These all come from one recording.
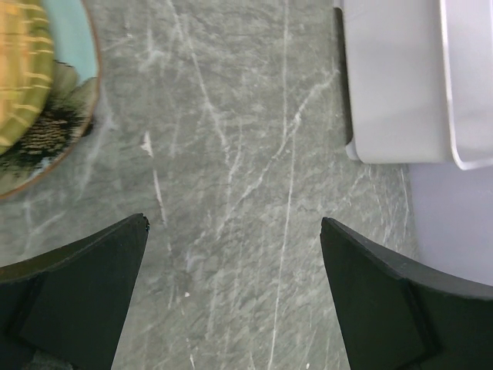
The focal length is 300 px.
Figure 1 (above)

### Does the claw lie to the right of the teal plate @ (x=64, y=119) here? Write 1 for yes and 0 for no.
1

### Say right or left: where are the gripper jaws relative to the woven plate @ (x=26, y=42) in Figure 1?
Right.

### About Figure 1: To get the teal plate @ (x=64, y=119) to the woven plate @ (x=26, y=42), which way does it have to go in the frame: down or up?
Up.

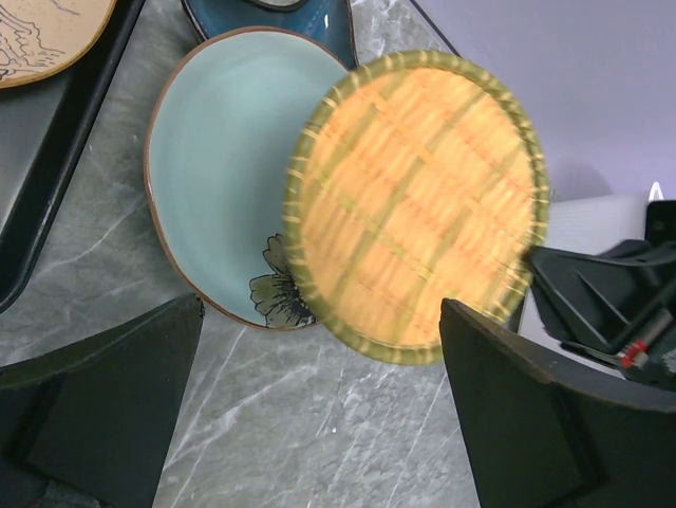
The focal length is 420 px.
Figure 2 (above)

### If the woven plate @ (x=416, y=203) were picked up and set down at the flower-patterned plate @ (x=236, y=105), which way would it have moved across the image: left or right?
Left.

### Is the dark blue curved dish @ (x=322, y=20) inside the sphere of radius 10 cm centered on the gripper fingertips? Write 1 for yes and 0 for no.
0

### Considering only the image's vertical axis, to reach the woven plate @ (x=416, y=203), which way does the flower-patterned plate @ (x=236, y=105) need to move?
Down.

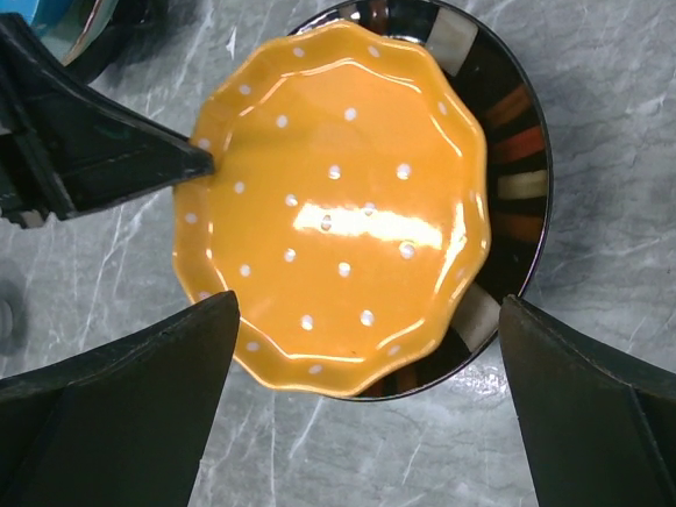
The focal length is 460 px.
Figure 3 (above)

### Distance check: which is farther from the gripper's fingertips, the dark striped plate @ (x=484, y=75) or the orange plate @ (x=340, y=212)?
The dark striped plate.

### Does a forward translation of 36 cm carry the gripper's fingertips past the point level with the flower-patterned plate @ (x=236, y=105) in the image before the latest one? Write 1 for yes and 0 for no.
1

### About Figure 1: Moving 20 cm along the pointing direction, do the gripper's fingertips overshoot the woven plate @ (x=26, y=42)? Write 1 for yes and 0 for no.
1

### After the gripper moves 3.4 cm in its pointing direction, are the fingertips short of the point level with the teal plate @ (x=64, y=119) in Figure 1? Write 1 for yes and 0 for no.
1

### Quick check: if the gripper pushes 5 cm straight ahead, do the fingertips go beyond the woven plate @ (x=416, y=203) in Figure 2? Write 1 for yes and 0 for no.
0

